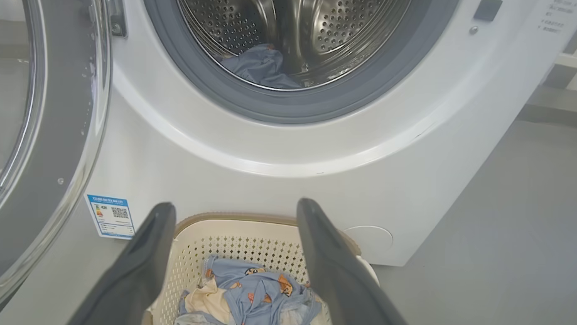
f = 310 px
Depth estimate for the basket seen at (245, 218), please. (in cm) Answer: ~48.4 centimetres.
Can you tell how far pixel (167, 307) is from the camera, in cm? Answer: ~39.9 centimetres.
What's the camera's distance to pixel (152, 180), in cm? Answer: ~43.3 centimetres.
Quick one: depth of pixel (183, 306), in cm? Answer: ~44.2 centimetres.
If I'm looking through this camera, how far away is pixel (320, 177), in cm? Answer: ~44.9 centimetres.
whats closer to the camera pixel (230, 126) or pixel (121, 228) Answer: Pixel (230, 126).
